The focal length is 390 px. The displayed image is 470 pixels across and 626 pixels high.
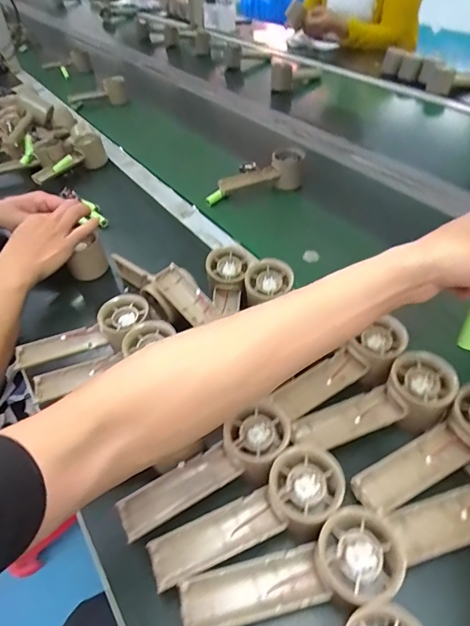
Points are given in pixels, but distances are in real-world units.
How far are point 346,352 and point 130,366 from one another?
251 millimetres

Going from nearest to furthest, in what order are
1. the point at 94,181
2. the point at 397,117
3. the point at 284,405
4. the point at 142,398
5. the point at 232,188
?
1. the point at 142,398
2. the point at 284,405
3. the point at 232,188
4. the point at 94,181
5. the point at 397,117

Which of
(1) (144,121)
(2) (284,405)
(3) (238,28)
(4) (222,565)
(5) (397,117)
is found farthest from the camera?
(5) (397,117)

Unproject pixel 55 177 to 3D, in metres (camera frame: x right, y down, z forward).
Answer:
(-0.357, -0.270, 0.783)

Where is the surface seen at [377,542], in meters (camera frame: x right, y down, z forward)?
(0.102, 0.165, 0.283)

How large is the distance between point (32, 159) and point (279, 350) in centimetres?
79.2

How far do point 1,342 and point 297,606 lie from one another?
409 millimetres

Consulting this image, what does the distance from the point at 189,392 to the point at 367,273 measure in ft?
0.469

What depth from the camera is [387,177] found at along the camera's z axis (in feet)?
2.641

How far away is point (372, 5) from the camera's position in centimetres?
142.8

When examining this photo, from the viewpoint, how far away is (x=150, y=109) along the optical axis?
119.1cm

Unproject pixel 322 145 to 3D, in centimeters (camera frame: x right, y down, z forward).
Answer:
(21.0, -40.2, 94.4)

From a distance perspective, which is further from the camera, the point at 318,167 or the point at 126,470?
the point at 318,167

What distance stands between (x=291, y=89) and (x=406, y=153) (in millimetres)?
1471

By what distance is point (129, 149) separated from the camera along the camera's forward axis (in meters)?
1.289

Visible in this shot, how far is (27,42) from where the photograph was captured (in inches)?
65.06

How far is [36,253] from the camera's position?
1.653 ft

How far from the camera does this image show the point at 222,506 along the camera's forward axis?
0.321m

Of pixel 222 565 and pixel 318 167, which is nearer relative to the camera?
pixel 222 565

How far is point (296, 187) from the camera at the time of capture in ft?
2.404

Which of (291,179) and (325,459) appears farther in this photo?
(291,179)

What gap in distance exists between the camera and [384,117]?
6.907 ft

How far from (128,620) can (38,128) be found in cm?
91.1
